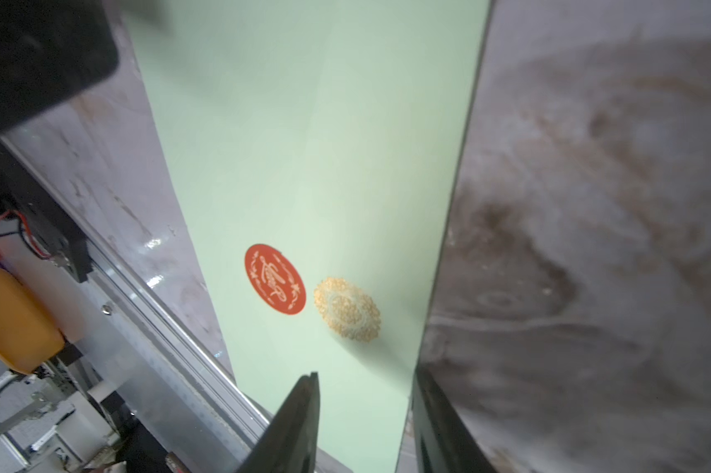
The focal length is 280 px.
- Would the camera flash's light be weaker by the time it reached the light green envelope than at the red seal?
= no
- With two side-by-side cameras at this spot, which would have the smaller pixel offset between views: the red seal or the light green envelope?
= the red seal
